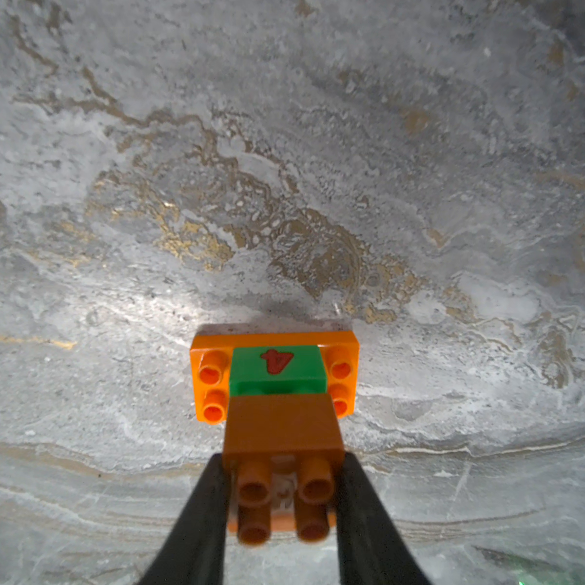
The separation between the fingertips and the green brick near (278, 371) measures 28 mm.
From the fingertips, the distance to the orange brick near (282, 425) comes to 17 mm.
